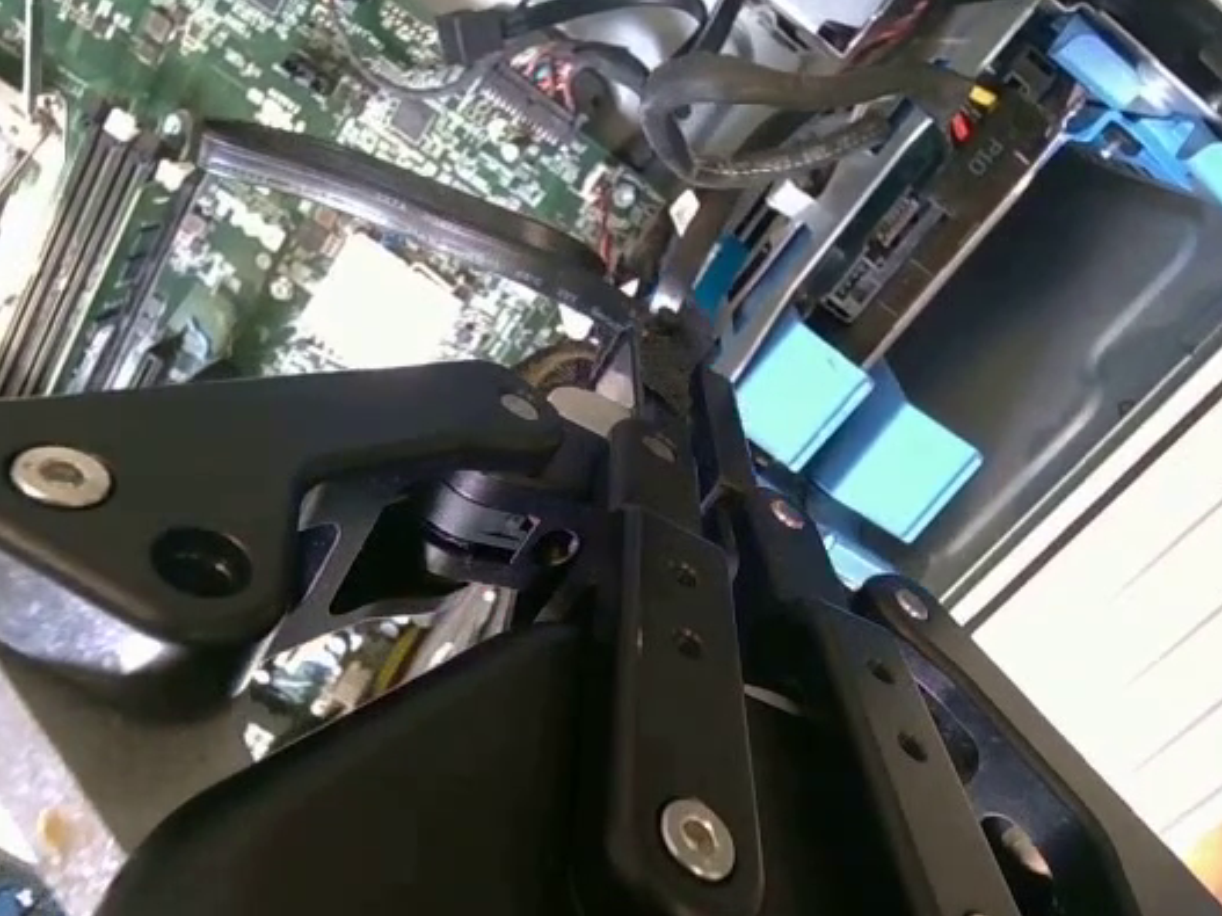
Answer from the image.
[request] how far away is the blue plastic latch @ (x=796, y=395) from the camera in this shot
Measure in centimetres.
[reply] 19.1 centimeters
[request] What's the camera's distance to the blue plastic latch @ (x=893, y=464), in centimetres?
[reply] 19.6 centimeters
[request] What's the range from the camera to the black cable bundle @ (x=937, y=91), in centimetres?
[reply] 16.2 centimeters
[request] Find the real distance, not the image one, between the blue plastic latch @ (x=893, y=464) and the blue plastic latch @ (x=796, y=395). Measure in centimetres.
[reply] 2.7 centimeters
